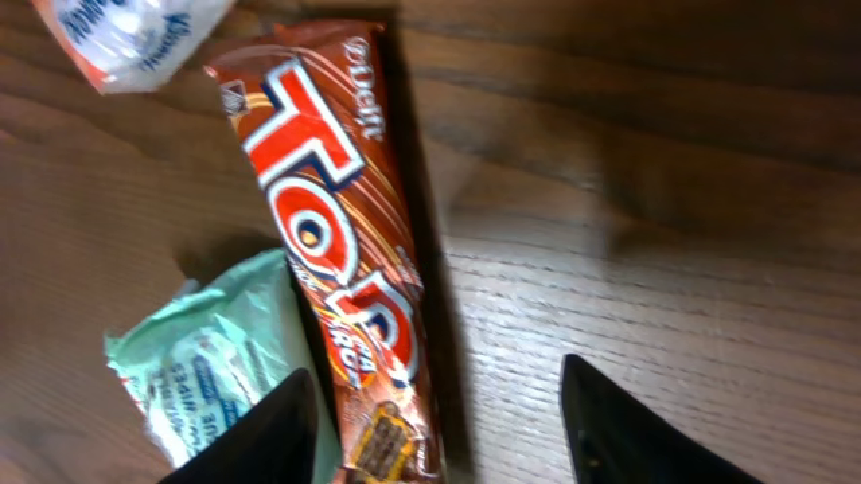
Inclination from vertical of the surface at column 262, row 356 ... 52°
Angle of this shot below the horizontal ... 61°
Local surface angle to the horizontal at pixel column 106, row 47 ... 28°
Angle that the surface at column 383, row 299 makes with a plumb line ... 53°
